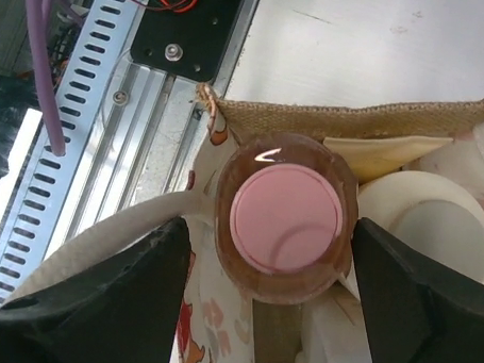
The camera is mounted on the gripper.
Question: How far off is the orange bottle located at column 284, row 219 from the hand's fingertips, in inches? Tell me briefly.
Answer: Around 1.5 inches, I'd say.

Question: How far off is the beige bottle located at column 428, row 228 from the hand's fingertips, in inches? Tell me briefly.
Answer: Around 2.4 inches, I'd say.

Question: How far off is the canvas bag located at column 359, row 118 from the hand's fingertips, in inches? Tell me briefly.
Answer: Around 2.3 inches, I'd say.

